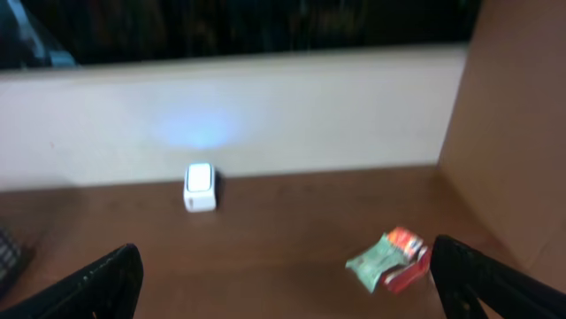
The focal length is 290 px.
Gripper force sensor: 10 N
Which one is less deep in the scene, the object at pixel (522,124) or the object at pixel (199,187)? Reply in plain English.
The object at pixel (522,124) is closer to the camera.
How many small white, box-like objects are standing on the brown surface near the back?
There is one small white, box-like object there.
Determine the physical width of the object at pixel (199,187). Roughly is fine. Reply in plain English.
About 9 cm, judging by the image.
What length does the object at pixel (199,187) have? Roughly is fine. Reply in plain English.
Somewhere around 15 cm.
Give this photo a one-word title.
Tabletop
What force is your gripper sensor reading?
My gripper force sensor is reading 10 N.
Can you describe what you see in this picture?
I see a blurry view of a brown surface with a small white object near a pale wall or panel at the back, some crumpled green and red items to the right, and dark gripper fingers at the lower corners.
